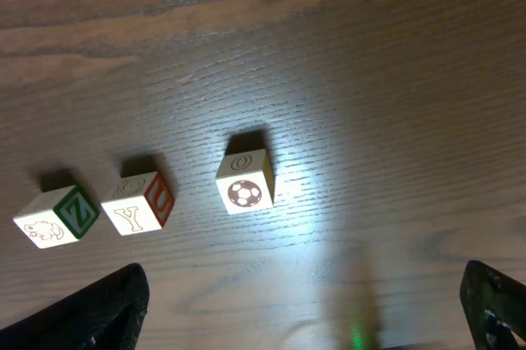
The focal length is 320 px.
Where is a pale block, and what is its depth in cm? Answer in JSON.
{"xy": [137, 203], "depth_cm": 20.1}
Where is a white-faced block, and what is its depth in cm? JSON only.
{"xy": [245, 180], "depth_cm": 19.3}
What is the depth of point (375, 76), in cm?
19.1
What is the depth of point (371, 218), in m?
0.249
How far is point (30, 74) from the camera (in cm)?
18.7
